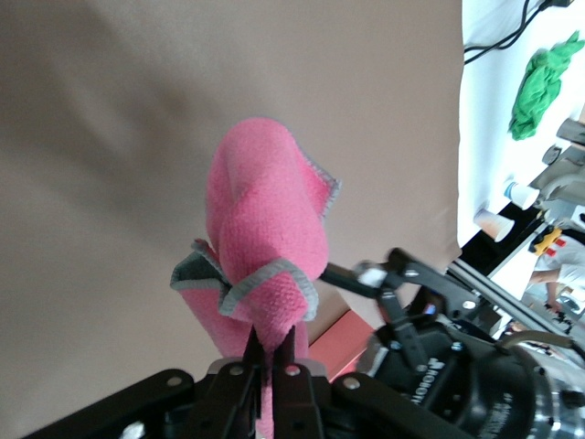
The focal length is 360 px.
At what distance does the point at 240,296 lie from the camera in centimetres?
13.7

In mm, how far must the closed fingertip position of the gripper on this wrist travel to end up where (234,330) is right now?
22

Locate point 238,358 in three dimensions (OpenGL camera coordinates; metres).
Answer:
(-0.022, -0.051, -0.133)

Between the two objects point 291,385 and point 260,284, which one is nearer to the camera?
point 291,385

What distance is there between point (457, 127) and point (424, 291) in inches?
22.14

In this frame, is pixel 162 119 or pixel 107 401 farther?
pixel 162 119

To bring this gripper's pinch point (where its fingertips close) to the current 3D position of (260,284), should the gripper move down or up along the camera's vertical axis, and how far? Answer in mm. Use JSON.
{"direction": "up", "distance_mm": 39}

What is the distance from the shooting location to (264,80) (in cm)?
40.9

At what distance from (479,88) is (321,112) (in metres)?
0.394

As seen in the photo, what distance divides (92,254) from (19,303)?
3.47 inches

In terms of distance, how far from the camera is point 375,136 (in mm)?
581

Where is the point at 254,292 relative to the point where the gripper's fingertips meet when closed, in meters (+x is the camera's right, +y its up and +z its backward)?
(-0.005, 0.036, 0.029)

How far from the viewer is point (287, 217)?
0.144 metres

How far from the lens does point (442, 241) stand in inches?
39.63

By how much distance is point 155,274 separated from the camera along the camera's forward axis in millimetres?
469

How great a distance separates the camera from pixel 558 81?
826 millimetres

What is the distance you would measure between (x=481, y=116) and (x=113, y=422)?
840mm

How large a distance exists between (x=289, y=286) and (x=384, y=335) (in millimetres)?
144

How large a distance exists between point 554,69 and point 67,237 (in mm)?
985

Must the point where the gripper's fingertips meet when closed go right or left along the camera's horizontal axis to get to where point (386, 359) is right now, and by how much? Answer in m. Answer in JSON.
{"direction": "right", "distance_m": 0.074}

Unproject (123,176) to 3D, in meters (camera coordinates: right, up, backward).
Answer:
(-0.182, 0.050, -0.373)

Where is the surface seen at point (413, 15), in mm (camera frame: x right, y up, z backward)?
(164, 288, -486)

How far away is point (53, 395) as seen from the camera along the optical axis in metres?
0.479

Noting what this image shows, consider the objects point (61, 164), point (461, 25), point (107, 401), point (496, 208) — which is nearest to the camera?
point (107, 401)

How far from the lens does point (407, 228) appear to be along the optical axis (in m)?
0.829

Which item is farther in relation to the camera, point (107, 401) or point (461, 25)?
point (461, 25)

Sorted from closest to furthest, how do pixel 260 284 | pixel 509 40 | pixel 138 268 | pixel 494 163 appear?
pixel 260 284 → pixel 138 268 → pixel 509 40 → pixel 494 163
